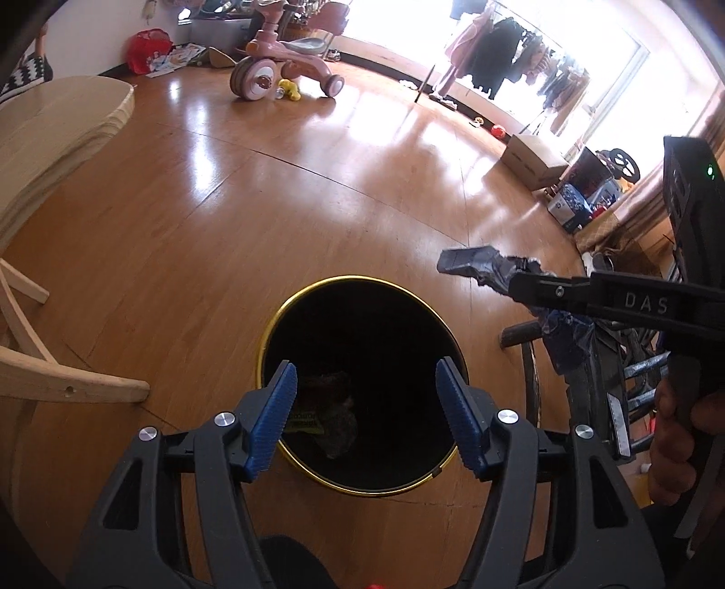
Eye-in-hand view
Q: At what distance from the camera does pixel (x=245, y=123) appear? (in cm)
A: 87.7
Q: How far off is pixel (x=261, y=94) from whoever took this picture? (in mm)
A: 985
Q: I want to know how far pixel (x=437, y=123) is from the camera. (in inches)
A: 67.9
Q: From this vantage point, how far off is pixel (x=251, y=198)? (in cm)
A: 68.0
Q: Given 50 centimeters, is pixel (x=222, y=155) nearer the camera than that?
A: No
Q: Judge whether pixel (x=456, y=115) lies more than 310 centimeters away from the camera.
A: No
